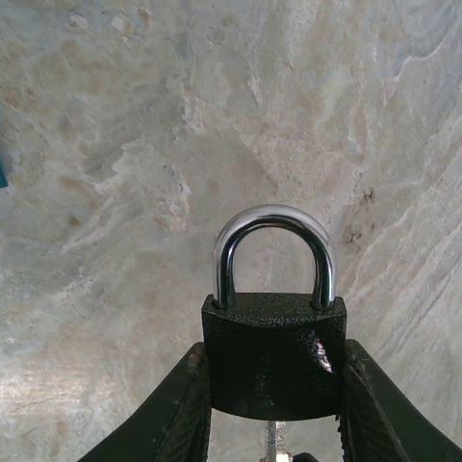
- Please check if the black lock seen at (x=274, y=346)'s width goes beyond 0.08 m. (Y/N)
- N
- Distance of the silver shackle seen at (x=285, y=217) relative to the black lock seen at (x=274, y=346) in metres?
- about 0.030 m
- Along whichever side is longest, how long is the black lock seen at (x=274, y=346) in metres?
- about 0.051 m
